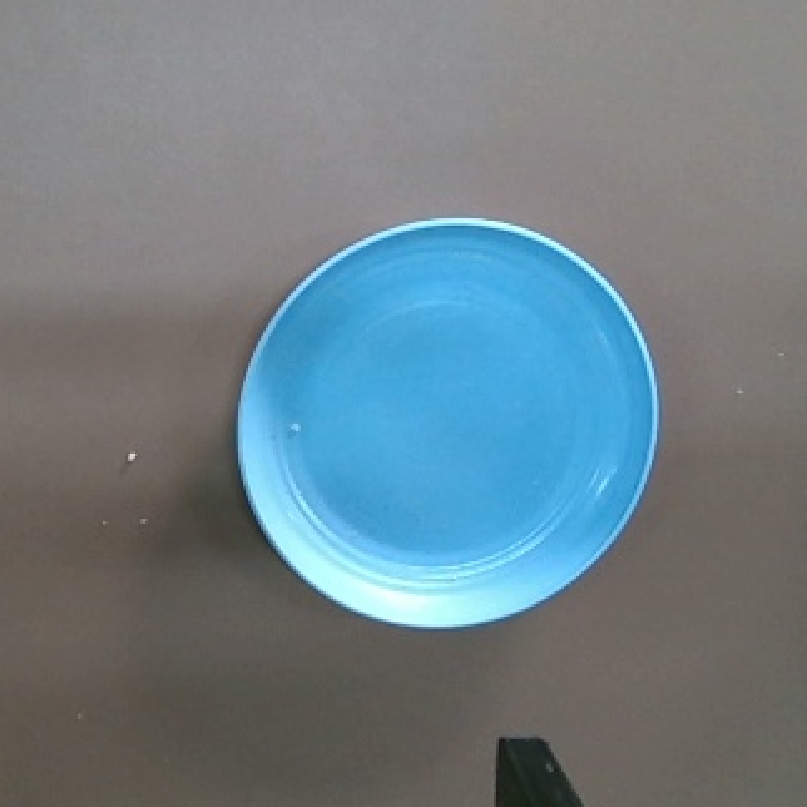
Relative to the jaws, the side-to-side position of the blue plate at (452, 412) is 9.7 cm to the right.
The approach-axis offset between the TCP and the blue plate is 31.2 cm.
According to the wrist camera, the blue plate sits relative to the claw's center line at 2.5 cm up.
